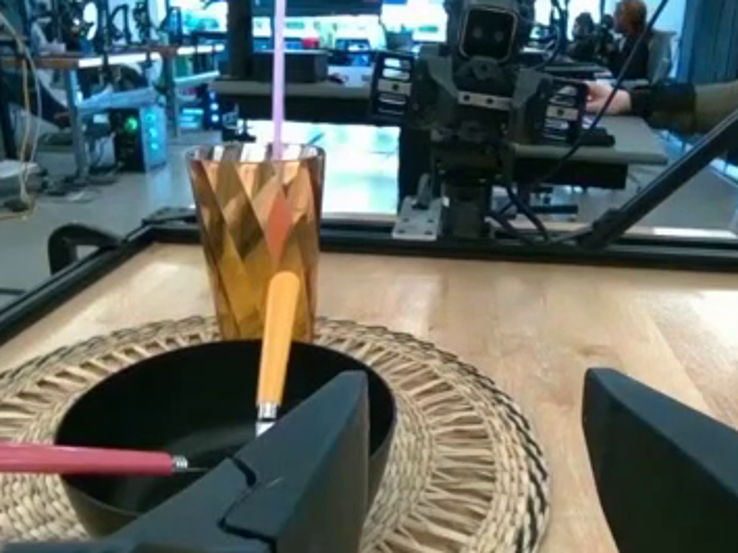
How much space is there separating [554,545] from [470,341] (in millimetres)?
234

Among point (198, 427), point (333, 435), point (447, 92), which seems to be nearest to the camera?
point (333, 435)

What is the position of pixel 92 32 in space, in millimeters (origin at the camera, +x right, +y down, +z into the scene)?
(-1996, -1773, 4984)

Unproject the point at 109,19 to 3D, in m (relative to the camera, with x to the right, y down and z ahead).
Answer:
(-1.847, -1.836, 4.903)

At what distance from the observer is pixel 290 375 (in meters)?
0.403

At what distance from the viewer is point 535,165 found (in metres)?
1.109

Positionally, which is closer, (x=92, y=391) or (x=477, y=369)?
(x=92, y=391)

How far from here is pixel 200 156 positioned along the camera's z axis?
446mm

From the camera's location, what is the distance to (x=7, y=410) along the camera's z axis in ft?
1.472

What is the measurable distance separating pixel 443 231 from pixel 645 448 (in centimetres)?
70.7

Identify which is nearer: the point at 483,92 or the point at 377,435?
the point at 377,435

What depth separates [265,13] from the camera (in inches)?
47.28

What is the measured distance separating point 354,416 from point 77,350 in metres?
0.492

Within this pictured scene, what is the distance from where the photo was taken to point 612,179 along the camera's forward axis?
43.27 inches

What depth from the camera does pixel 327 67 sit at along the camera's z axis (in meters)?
1.259

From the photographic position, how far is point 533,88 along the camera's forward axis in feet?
1.803

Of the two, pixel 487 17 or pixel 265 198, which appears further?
pixel 487 17

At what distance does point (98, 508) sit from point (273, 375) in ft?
0.403

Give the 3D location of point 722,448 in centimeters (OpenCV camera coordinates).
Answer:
(4.0, 1.9, 7.4)

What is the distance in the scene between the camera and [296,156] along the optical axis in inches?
18.00

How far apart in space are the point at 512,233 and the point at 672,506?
71.6 cm

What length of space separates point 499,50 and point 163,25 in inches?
206.53

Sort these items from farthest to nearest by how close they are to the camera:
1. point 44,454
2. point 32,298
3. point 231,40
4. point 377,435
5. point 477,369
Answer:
point 231,40
point 32,298
point 477,369
point 377,435
point 44,454
